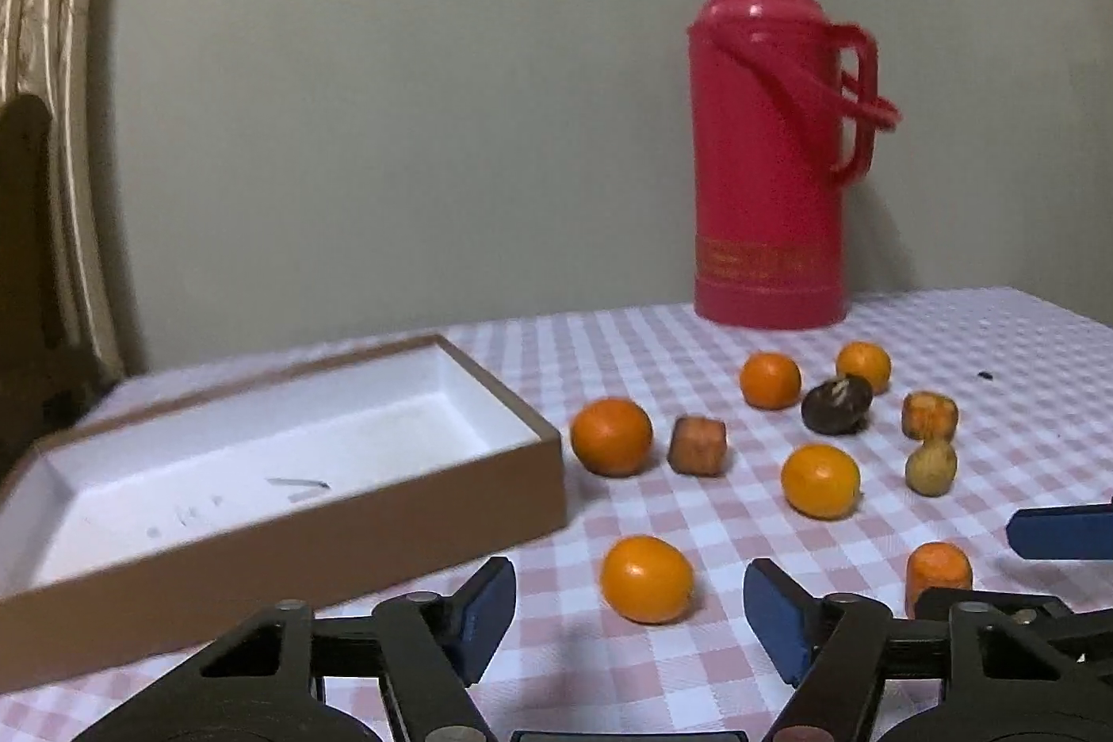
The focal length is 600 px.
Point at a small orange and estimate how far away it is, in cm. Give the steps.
Pixel: (645, 579)
Endpoints: (602, 570), (692, 590)
Apparent size = √((692 - 602)² + (590 - 570)²) = 92 px
Physical size ≈ 3.2 cm
Distance = focal length × physical size / apparent size = 600 × 3.2 / 92 = 20.9 cm
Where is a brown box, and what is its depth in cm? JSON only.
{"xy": [337, 479], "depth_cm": 30.7}
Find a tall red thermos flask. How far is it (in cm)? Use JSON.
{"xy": [773, 92], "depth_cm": 42.8}
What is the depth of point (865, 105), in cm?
39.8
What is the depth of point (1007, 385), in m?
0.38
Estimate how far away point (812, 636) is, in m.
0.10
